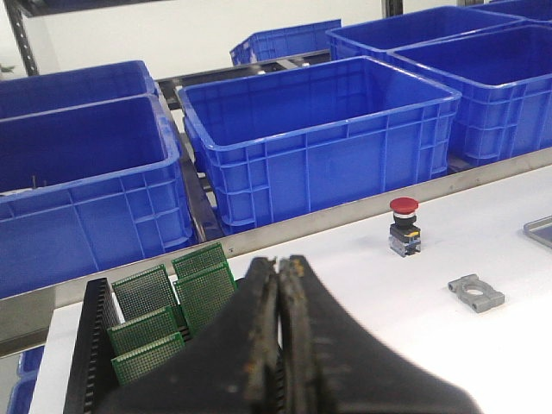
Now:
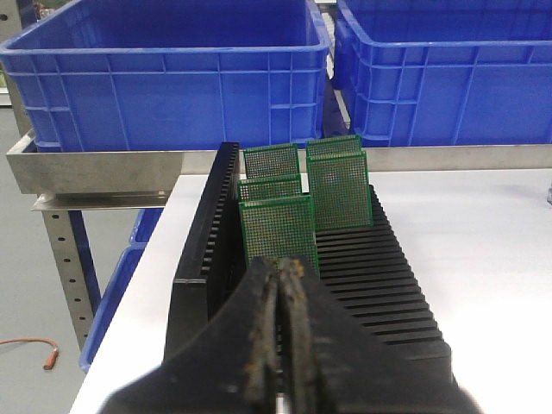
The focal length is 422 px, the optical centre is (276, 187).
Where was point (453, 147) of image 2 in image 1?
[309, 215]
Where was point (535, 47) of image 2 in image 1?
[349, 125]
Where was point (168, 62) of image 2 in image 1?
[16, 208]
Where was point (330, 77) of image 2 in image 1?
[193, 160]
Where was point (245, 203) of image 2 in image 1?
[117, 359]
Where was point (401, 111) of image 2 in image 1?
[258, 196]
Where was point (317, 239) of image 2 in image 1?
hidden
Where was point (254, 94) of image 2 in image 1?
[114, 214]
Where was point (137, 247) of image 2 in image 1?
[28, 379]
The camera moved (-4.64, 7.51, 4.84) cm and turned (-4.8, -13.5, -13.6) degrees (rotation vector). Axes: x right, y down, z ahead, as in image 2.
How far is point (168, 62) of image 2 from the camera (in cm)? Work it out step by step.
Same point in image 1: (16, 208)
Lens distortion: small
With the camera's turn undone = (16, 208) rotated by (4.8, 13.5, 13.6) degrees = (142, 128)
Parallax in y = 128 - 62 = 66 px
Pixels from centre = 128 - 187 = -59 px
Depth = (focal length × move down - pixels from centre × move ahead) / parallax = (422 × 7.51 - (-59) × 4.84) / 66 = (3169.22 - (-285.56)) / 66 = 3454.78 / 66 = 52.3 cm
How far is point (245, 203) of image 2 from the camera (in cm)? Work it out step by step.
Same point in image 1: (117, 359)
Lens distortion: small
With the camera's turn undone = (117, 359) rotated by (4.8, 13.5, 13.6) degrees = (197, 283)
Parallax in y = 283 - 203 = 80 px
Pixels from centre = 283 - 187 = 96 px
Depth = (focal length × move down - pixels from centre × move ahead) / parallax = (422 × 7.51 - 96 × 4.84) / 80 = (3169.22 - 464.64) / 80 = 2704.58 / 80 = 33.8 cm
